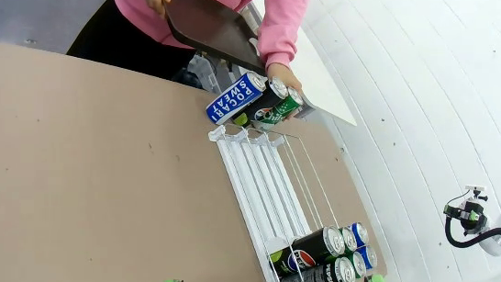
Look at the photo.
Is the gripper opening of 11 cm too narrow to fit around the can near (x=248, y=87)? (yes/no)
No
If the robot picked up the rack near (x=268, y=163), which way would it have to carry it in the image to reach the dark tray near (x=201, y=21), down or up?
Up
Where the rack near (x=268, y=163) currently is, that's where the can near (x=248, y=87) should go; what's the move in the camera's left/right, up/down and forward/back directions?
Right 5.6 cm / down 14.4 cm / forward 13.5 cm
